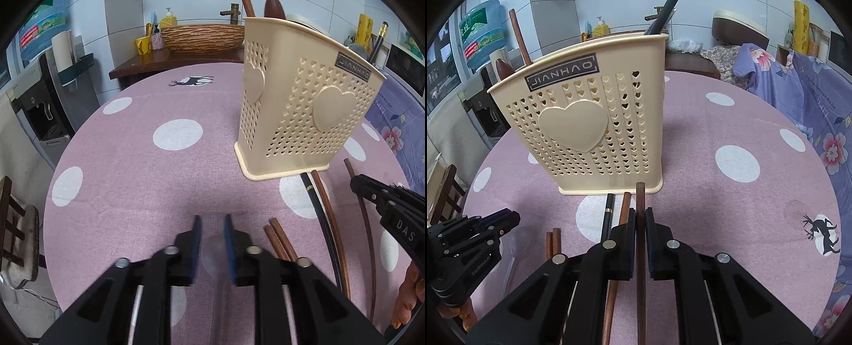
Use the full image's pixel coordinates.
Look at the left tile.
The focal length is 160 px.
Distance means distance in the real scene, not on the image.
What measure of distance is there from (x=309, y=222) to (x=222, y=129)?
0.542 ft

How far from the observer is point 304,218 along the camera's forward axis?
0.149 metres

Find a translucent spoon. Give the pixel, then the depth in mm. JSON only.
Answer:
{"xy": [213, 254], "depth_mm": 130}

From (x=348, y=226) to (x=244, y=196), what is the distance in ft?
0.456

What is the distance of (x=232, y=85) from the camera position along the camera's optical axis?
0.321 meters

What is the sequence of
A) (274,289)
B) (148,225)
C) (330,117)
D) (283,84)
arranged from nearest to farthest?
(274,289)
(283,84)
(330,117)
(148,225)

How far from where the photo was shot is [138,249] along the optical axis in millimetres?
129

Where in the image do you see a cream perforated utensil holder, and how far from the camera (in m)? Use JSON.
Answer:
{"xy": [299, 114], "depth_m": 0.105}

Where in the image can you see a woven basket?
[202,37]

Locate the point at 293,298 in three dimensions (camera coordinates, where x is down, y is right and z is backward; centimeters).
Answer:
(5.8, 3.8, -5.5)

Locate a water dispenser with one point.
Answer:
(42, 100)

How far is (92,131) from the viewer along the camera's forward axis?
0.764 ft

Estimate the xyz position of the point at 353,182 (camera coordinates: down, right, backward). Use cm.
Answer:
(0.5, 14.8, -12.5)

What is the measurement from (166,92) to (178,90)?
1.02 inches

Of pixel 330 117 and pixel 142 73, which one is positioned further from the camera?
pixel 142 73

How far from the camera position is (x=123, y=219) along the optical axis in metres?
0.145

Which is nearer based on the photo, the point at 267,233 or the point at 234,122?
the point at 267,233

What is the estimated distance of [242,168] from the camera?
7.07 inches

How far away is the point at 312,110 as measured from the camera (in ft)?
0.339

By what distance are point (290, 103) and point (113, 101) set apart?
36.7cm

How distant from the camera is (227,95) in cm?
29.1
